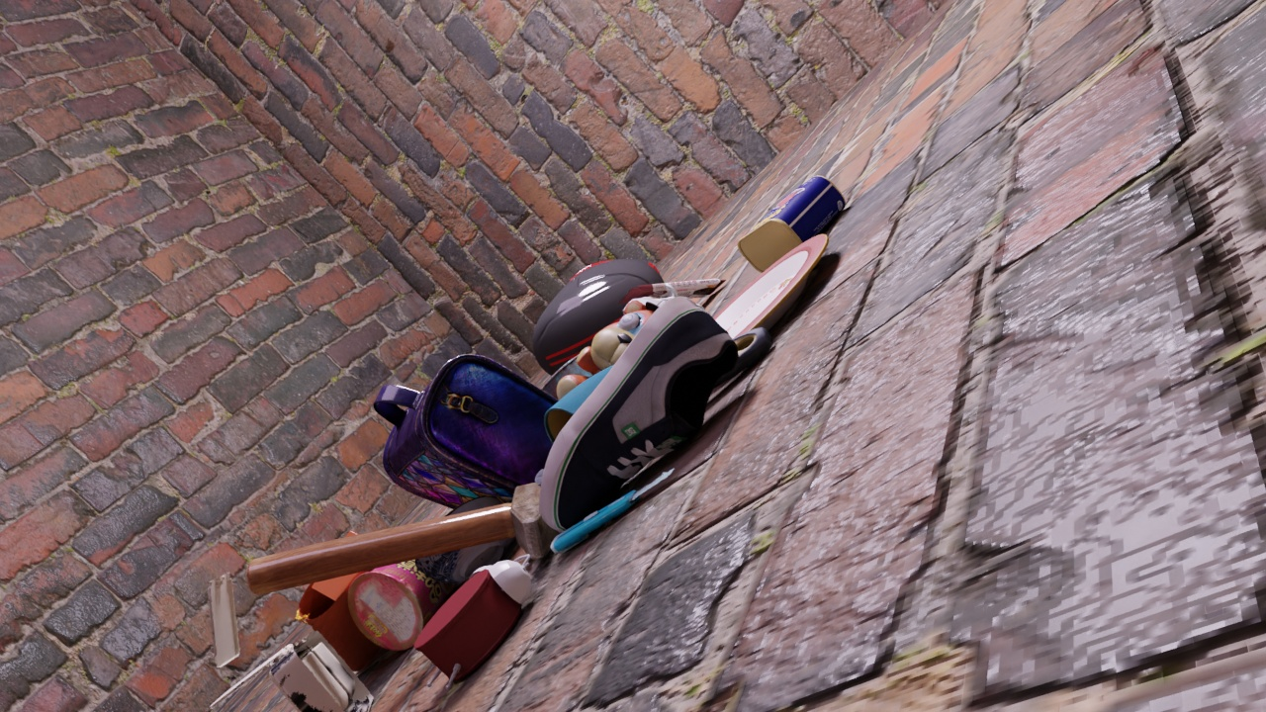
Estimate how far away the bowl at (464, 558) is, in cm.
97.8
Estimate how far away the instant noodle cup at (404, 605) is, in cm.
103.8
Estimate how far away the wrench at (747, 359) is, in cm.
84.2
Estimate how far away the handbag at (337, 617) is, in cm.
107.9
